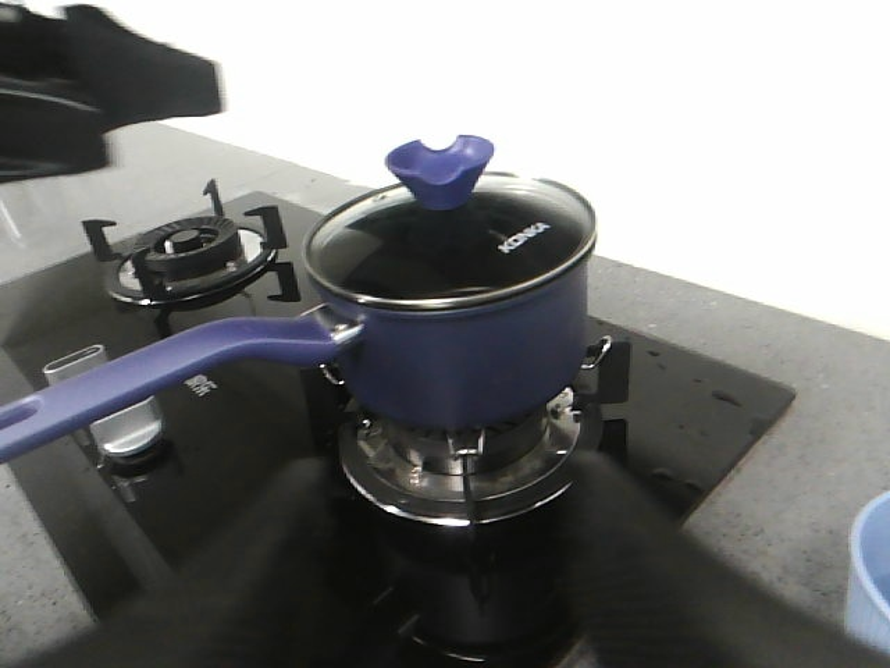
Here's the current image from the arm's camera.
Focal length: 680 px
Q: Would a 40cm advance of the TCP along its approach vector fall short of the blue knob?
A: nope
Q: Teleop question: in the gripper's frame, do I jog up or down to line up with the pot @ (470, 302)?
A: down
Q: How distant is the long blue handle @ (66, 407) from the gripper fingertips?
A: 21.1cm
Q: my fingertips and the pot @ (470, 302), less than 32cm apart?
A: yep
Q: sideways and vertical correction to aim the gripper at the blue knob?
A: left: 0.2cm, then up: 1.2cm
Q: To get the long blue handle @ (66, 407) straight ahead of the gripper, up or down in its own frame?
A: down
